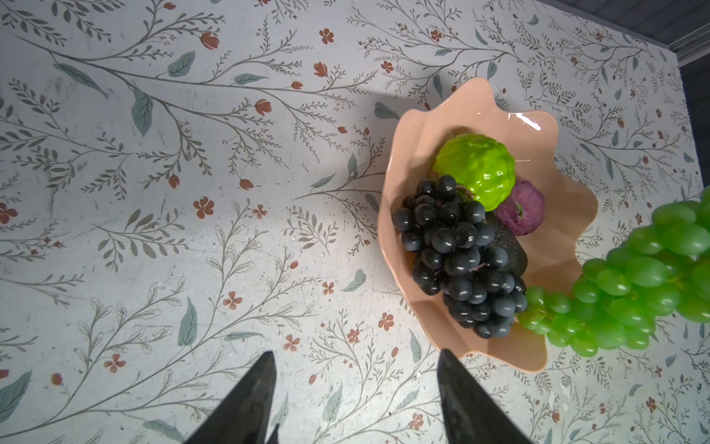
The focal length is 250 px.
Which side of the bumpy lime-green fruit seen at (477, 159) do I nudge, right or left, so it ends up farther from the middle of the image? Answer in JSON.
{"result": "left"}
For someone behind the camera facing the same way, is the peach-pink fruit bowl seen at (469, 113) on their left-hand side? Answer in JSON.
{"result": "no"}
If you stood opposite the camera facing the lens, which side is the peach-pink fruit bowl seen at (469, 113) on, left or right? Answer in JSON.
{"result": "left"}
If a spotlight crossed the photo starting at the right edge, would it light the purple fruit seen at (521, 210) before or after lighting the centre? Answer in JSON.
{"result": "before"}
